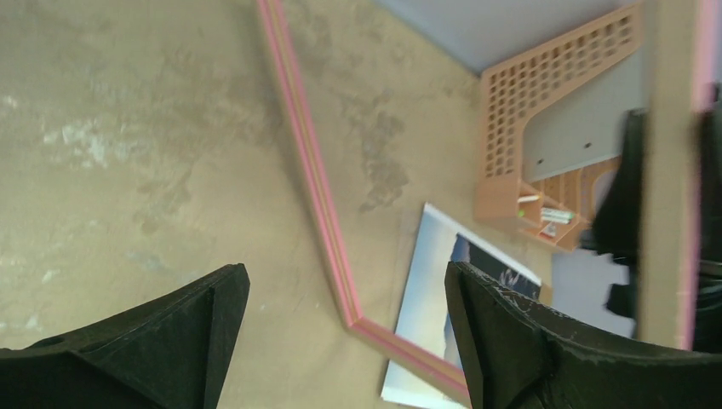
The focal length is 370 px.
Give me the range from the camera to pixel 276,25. 37.6 cm
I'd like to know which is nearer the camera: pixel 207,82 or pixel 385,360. pixel 207,82
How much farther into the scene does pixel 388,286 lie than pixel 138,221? 18.6 cm
